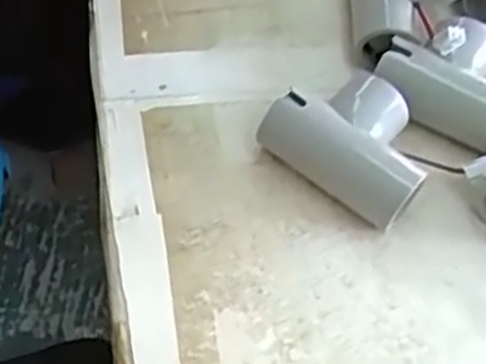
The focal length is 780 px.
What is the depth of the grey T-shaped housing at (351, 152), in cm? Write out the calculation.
Edge pixels: (276, 98), (413, 196)
Physical size: about 8.0 cm
Size in pixels = sqrt((413 - 276)^2 + (196 - 98)^2) = 168 px
Depth = focal length * physical size / size in pixels = 780 * 8.0 / 168 = 37.1 cm
